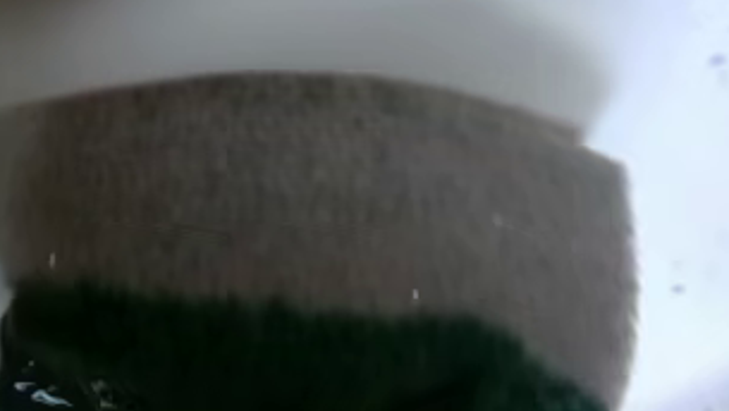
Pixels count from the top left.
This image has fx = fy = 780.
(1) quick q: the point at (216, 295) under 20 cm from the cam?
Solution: yes
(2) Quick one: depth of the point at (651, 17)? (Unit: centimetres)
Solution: 8.0 cm
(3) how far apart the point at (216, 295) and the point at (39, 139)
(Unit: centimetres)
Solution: 2.5 cm
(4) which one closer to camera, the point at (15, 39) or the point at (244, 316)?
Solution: the point at (15, 39)
